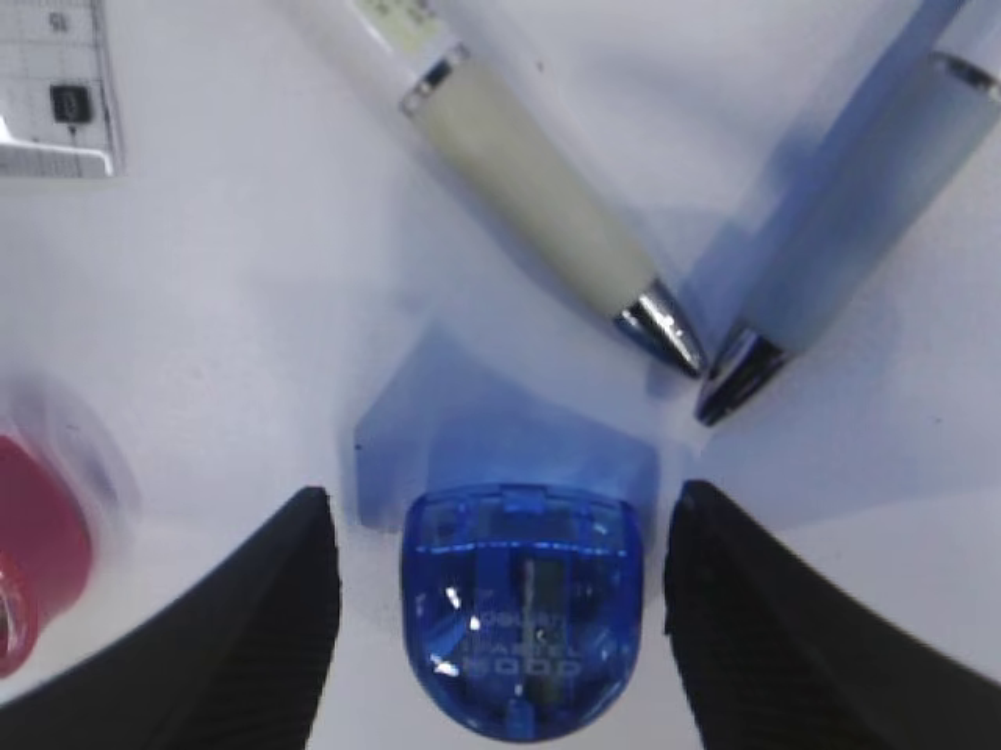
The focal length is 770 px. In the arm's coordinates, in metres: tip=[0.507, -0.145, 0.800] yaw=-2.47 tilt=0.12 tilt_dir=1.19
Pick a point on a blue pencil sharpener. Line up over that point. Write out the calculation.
Blue pencil sharpener: at (523, 602)
Going straight down, the gripper lands at: (496, 505)
Gap right in the image ≈ 0.004 m
Gap up in the image ≈ -0.007 m
Image right, in the arm's axes = (cos(yaw), sin(yaw)) = (cos(-2.47), sin(-2.47)) = (-0.783, -0.622)
Image up, in the arm's axes = (-sin(yaw), cos(yaw)) = (0.622, -0.783)
Move = gap right · image right + gap up · image up = 0.004 · (-0.783, -0.622) + (-0.007) · (0.622, -0.783) = (-0.007, 0.003) m
Goal = tip + move = (0.507, -0.145) + (-0.007, 0.003) = (0.500, -0.142) m
Distance to move = √((-0.007)² + 0.003²) = 0.008 m
Already lined up (within 0.02 m)? 0.008 < 0.02, so yes
